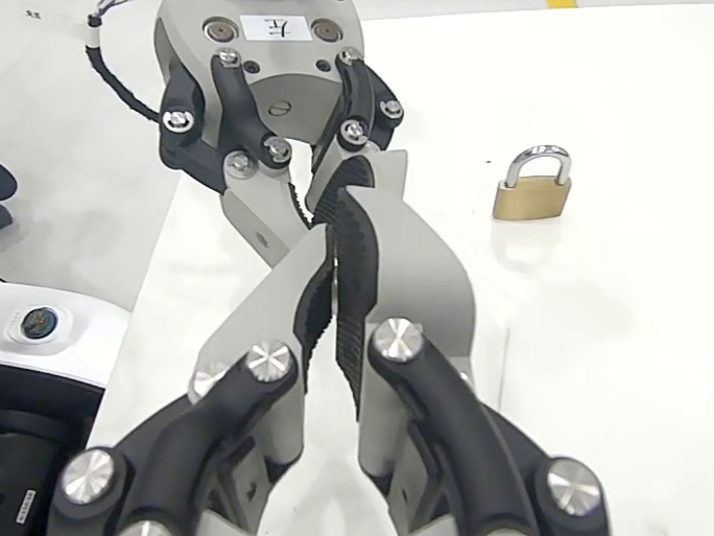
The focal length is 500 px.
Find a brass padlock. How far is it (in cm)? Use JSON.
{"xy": [534, 195], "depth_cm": 32.0}
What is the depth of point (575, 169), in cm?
35.6
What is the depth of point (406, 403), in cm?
7.8
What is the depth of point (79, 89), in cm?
178.3
